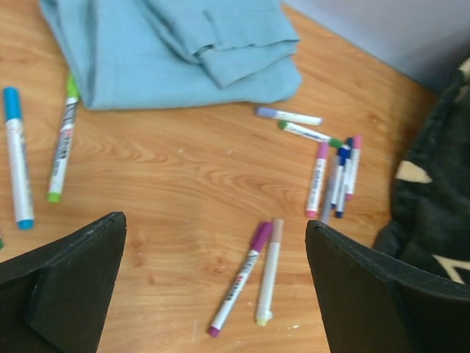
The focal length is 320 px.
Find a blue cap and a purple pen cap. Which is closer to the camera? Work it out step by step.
Blue cap: at (11, 96), depth ≈ 26.7 cm
Purple pen cap: at (263, 231), depth ≈ 36.9 cm
Comparison: 26.7 < 36.9
Closer to the camera: blue cap
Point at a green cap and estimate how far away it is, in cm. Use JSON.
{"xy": [53, 197], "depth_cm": 26.6}
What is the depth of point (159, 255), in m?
0.308
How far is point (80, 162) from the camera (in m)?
0.293
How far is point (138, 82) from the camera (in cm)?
31.3
